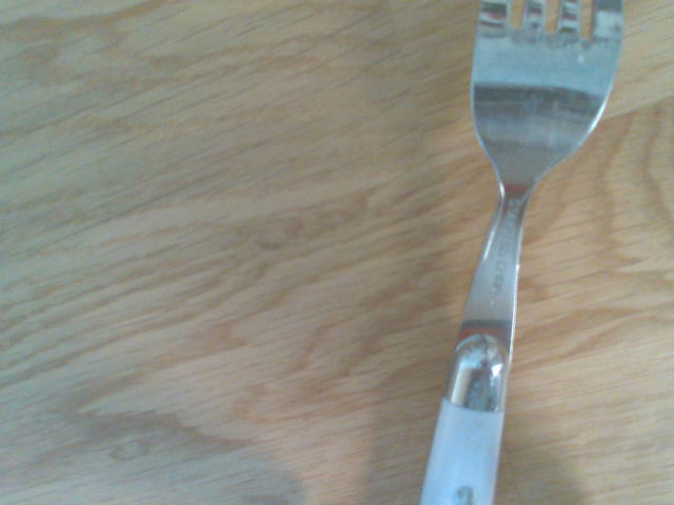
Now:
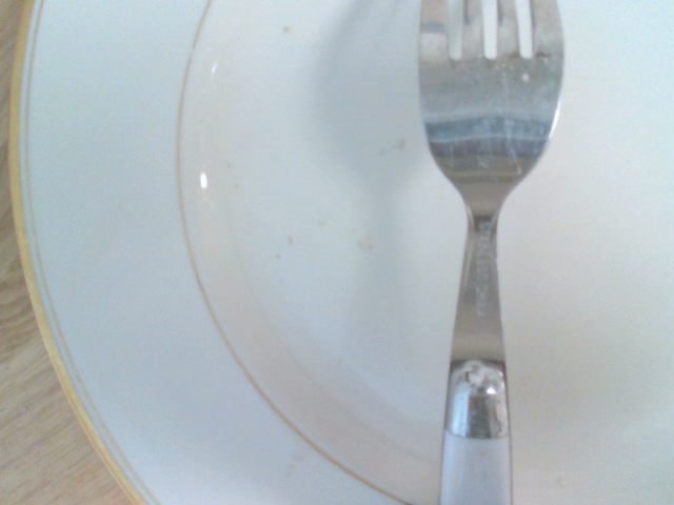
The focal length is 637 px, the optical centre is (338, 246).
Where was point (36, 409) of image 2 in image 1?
out of view
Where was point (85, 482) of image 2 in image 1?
out of view
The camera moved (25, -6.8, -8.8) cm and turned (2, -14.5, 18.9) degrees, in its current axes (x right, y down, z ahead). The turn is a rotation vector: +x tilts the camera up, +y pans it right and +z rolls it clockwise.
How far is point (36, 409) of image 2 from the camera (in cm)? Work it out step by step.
In image 1: out of view, so can't triangulate
Depth ≈ 19.8 cm
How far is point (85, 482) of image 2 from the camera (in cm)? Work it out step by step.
In image 1: out of view, so can't triangulate
Depth ≈ 19.6 cm
